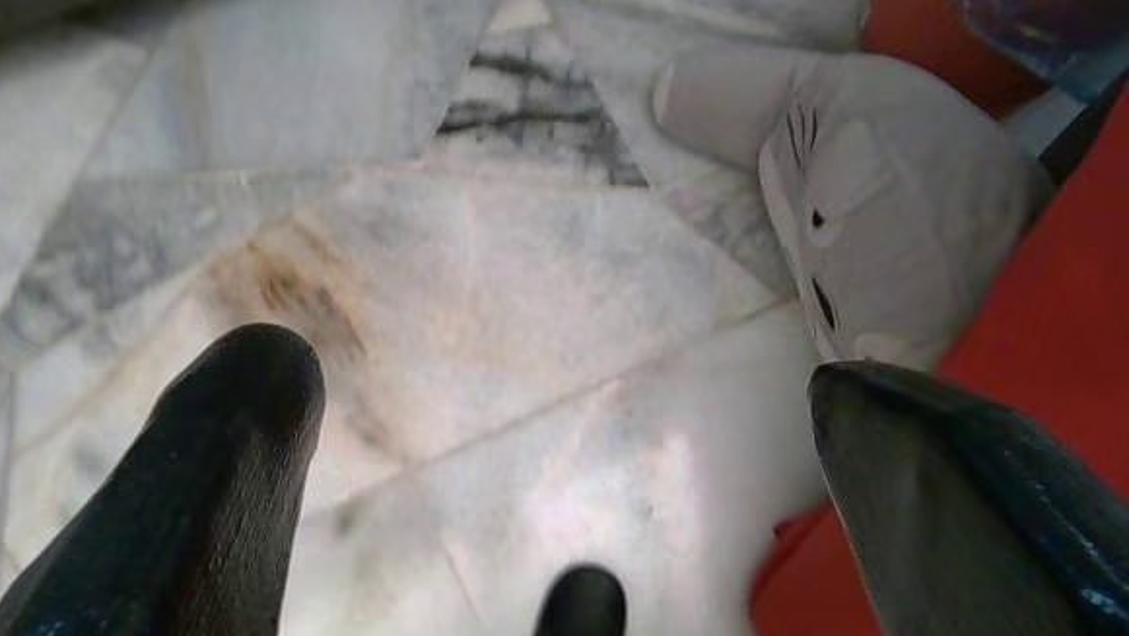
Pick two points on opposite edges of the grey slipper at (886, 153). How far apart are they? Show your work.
Physical size: about 16.6 cm
Endpoints: (776, 232), (963, 99)
Size in pixels = sqrt((963 - 776)^2 + (232 - 99)^2) = 229 px
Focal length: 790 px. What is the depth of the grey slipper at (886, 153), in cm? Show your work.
Distance from the camera = focal length * physical size / size in pixels = 790 * 16.6 / 229 = 57.3 cm
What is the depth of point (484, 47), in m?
0.76
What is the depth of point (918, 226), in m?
0.51
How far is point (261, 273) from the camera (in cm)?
70.5
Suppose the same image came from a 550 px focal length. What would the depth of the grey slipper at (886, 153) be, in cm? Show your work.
Distance from the camera = focal length * physical size / size in pixels = 550 * 16.6 / 229 = 39.9 cm
